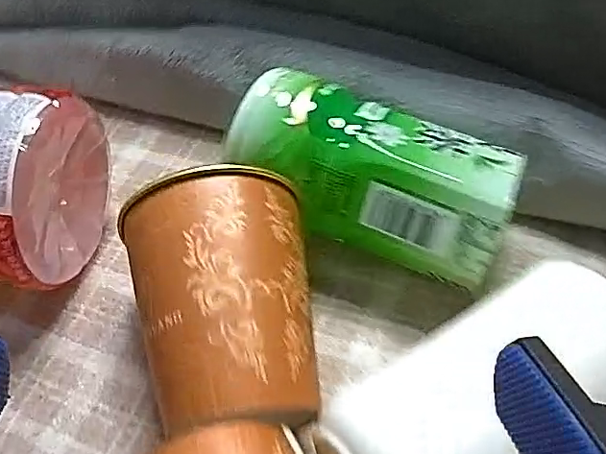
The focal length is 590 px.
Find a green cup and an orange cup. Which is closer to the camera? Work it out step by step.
Green cup: pixel (393, 184), depth ~ 22.2 cm
Orange cup: pixel (211, 236), depth ~ 19.6 cm
Depths: 19.6 < 22.2
Closer to the camera: orange cup
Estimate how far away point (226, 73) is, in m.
0.297
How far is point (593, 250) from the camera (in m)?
0.251
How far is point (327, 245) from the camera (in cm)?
26.8
